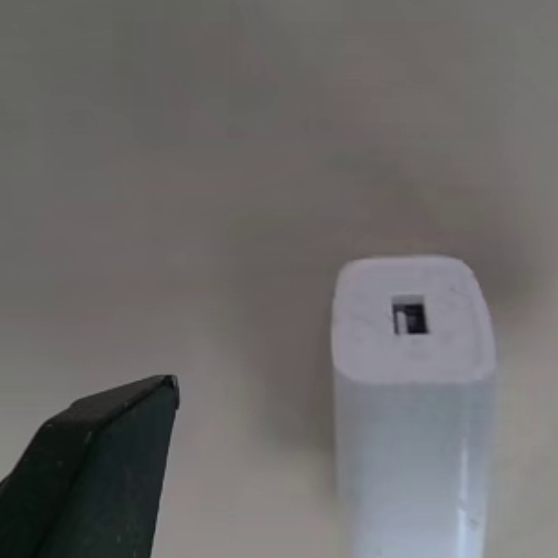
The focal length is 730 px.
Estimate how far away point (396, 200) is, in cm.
11.2
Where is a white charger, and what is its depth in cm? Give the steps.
Pixel: (412, 343)
Endpoints: (337, 435), (491, 435)
Size in the image = 491 - 337 = 154 px
Physical size: about 2.2 cm
Distance = focal length * physical size / size in the image = 730 * 2.2 / 154 = 10.4 cm
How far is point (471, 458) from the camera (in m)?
0.10
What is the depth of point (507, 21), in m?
0.10
